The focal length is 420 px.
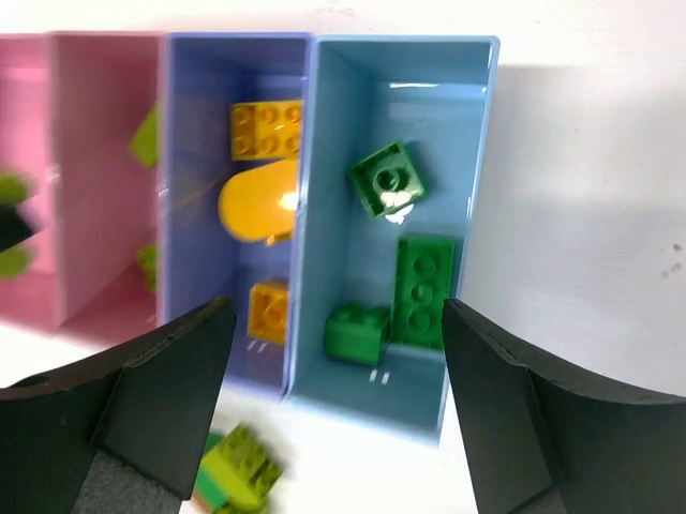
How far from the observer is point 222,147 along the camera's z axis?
0.243 meters

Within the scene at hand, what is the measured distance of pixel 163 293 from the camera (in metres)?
0.223

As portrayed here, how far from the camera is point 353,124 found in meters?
0.224

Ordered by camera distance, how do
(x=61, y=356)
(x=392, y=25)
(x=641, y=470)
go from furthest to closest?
(x=61, y=356) > (x=392, y=25) > (x=641, y=470)

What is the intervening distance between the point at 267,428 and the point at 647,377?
23.9 centimetres

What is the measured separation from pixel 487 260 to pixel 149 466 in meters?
0.194

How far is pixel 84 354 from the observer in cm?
34.5

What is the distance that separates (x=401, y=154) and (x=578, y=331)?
0.447 feet

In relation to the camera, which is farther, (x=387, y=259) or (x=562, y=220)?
(x=387, y=259)

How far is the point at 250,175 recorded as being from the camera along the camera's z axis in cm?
23.1

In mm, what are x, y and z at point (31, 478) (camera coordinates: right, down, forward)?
(-47, 33, 60)

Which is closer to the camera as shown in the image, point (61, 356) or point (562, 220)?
point (562, 220)

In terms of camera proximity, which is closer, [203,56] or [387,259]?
[203,56]

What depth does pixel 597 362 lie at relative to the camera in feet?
0.746

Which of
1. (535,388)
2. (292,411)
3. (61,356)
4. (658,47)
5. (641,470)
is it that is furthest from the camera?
(61,356)

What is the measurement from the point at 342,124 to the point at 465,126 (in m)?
0.068

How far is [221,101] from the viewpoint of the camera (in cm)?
23.6

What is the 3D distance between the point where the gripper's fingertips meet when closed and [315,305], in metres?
0.071

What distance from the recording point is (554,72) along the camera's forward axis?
21.2 cm

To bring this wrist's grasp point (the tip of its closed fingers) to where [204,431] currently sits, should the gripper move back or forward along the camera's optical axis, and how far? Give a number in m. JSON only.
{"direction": "back", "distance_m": 0.027}

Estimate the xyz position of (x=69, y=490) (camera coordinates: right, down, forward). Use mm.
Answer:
(-46, 39, 68)

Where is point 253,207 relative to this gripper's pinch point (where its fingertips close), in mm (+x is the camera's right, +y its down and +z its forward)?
(-49, -45, 84)

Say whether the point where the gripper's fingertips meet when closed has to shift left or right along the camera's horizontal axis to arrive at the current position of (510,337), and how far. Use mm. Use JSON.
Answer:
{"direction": "right", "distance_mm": 45}

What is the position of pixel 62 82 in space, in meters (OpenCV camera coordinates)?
(-0.163, -0.096, 0.233)

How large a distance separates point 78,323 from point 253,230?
0.409 ft

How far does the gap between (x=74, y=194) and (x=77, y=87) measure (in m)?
0.062

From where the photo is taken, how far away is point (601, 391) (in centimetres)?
6.9
